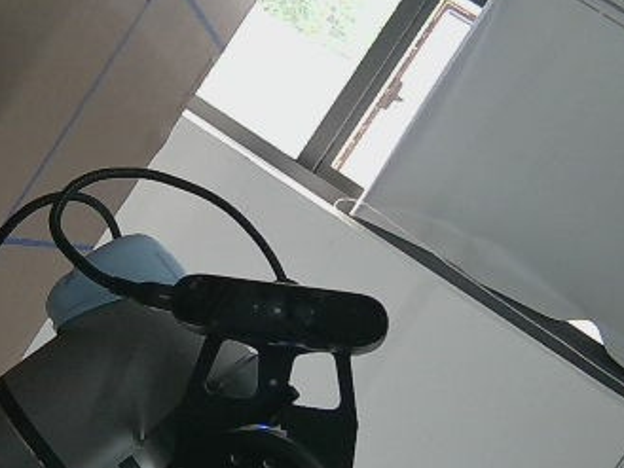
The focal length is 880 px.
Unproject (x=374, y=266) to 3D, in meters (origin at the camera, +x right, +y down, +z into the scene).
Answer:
(0.178, 0.093, 2.530)

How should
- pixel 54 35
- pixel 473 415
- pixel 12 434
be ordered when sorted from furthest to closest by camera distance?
pixel 473 415
pixel 54 35
pixel 12 434

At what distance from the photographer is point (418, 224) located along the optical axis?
2.605 metres

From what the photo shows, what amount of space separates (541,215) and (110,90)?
1.776m

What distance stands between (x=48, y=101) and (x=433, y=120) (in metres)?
1.769

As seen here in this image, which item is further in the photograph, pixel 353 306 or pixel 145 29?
pixel 145 29

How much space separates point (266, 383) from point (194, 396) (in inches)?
1.23

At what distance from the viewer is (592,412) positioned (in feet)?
8.353

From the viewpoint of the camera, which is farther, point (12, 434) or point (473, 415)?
point (473, 415)

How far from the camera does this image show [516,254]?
2.611m

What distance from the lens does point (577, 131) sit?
2.606m

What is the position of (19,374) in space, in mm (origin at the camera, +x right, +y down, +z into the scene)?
(-169, 81, 500)

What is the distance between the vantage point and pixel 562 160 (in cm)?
260.7

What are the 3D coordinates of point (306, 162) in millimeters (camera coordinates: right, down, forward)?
(-18, -223, 2732)

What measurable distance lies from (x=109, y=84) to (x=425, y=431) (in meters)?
1.737

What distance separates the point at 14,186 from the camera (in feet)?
3.324

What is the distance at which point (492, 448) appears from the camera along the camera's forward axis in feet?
8.330

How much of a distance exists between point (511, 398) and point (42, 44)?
1981mm

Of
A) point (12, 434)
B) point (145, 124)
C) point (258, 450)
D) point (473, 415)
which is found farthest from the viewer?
point (473, 415)

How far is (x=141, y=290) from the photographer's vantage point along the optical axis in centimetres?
37.8

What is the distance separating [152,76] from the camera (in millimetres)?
1202

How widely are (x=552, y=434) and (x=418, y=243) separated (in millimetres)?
668

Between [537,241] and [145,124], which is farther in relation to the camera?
[537,241]
